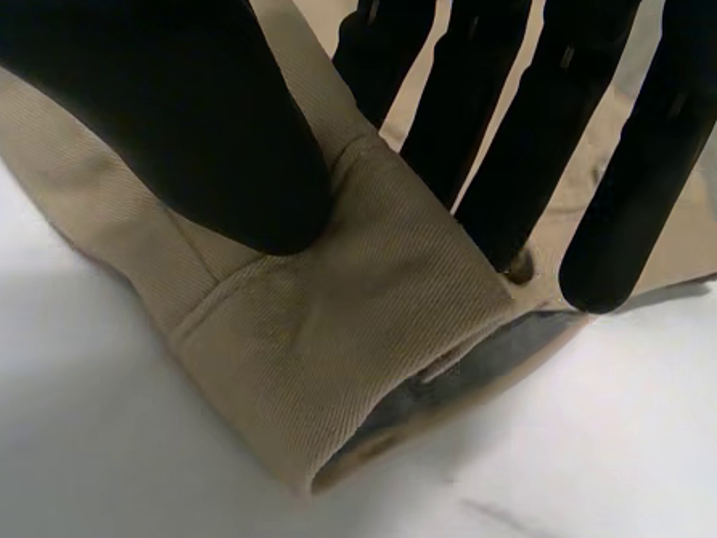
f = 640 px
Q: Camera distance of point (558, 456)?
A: 17.4 centimeters
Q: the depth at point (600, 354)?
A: 22.7 centimeters
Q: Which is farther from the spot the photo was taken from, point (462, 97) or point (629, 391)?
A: point (629, 391)
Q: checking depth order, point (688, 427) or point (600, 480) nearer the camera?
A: point (600, 480)
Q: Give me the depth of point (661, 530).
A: 17.6 centimeters
